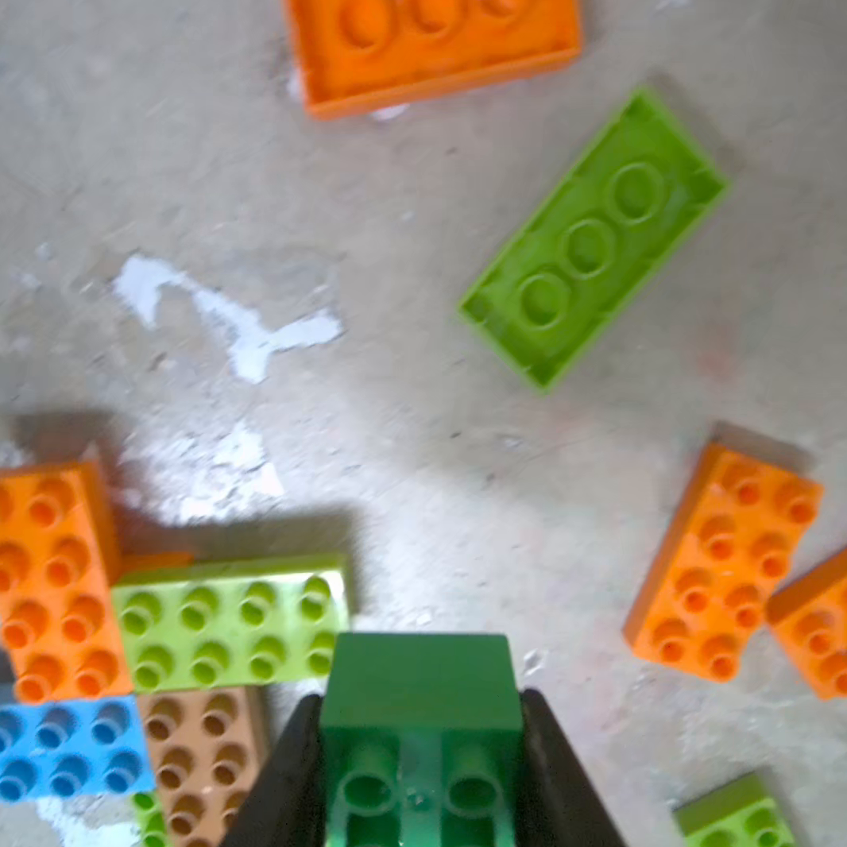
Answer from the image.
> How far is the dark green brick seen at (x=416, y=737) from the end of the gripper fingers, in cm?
1.4 cm.
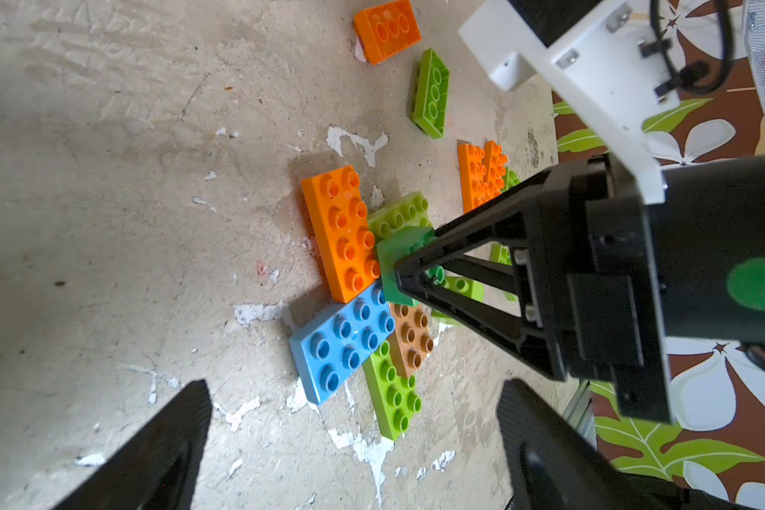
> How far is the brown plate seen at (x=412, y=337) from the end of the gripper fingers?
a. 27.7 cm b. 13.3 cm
b
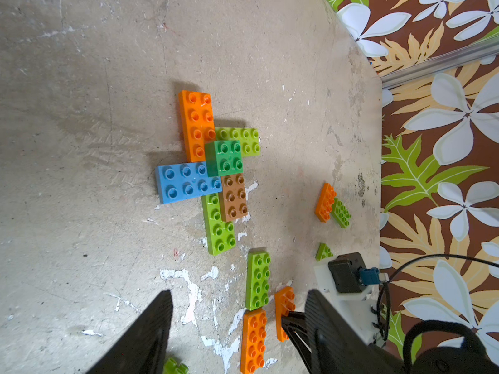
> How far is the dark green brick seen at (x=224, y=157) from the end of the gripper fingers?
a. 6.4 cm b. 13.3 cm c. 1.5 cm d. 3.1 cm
b
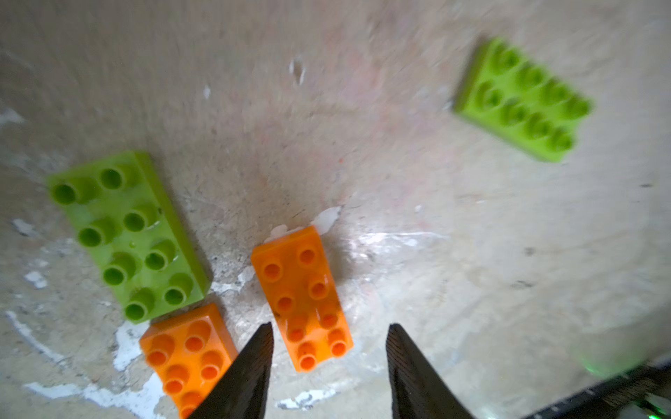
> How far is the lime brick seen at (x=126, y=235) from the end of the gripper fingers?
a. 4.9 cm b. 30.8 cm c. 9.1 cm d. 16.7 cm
c
